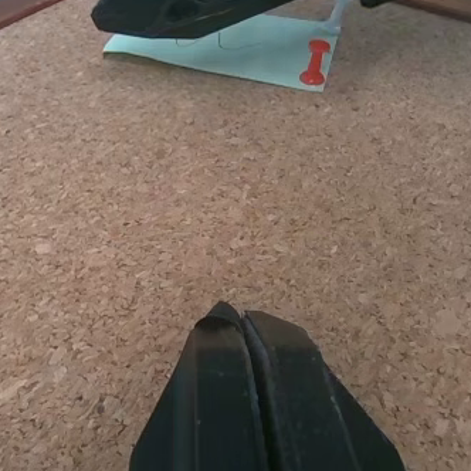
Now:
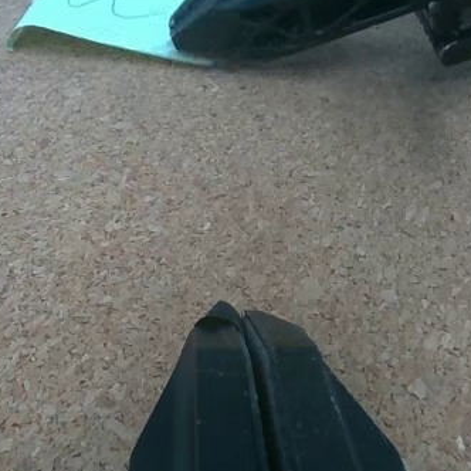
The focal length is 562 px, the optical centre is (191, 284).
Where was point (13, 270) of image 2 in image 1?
[140, 281]
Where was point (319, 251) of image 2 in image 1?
[452, 282]
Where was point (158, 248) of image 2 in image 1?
[285, 269]
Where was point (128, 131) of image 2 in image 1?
[243, 146]
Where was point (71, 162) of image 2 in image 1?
[189, 174]
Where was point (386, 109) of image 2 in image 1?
out of view
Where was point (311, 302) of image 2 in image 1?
[448, 335]
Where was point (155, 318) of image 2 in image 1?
hidden
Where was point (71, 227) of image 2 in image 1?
[195, 241]
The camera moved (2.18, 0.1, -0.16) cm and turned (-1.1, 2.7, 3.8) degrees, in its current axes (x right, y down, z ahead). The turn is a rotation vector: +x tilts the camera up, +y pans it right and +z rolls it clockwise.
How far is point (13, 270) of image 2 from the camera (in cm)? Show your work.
Same point in image 1: (140, 281)
Lens distortion: small
Without the rotation = (140, 281) rotated by (1.1, -2.7, -3.8) degrees = (113, 274)
Shift in x = 113 - 13 = 100 px
Pixels from centre = 113 - 191 = -78 px
Depth = (focal length * move right - pixels from centre * move ahead) / shift = (562 * 2.18 - (-78) * (-0.16)) / 100 = (1225.16 - 12.48) / 100 = 1212.68 / 100 = 12.1 cm
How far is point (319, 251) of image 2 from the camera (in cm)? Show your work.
Same point in image 1: (452, 282)
Lens distortion: small
Without the rotation = (452, 282) rotated by (1.1, -2.7, -3.8) degrees = (420, 255)
Shift in x = 420 - 319 = 101 px
Pixels from centre = 420 - 191 = 229 px
Depth = (focal length * move right - pixels from centre * move ahead) / shift = (562 * 2.18 - 229 * (-0.16)) / 101 = (1225.16 - (-36.64)) / 101 = 1261.8 / 101 = 12.5 cm
